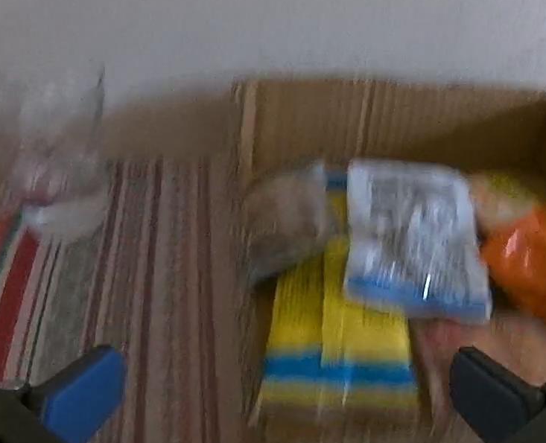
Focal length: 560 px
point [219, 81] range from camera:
0.38 m
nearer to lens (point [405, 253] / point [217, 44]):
point [405, 253]
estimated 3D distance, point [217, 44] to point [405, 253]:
0.19 m
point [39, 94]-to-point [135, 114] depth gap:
0.08 m
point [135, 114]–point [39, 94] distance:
0.09 m
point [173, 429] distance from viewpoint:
0.24 m
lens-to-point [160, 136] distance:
0.40 m
